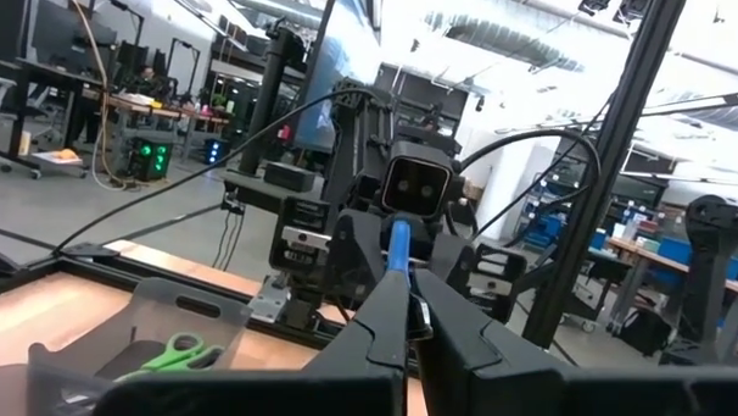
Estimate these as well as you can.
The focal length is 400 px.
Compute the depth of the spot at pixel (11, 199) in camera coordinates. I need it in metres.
2.80 meters
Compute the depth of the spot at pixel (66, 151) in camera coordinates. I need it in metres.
3.71 meters
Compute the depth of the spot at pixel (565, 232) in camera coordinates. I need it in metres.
0.57 meters
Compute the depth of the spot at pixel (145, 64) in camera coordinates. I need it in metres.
4.52 meters
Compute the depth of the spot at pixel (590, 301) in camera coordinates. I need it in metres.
4.03 meters
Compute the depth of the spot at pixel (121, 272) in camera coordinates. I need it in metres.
0.60 meters
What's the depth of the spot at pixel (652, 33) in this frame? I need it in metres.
0.52 meters
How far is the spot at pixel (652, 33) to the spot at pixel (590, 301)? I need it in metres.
4.17 meters
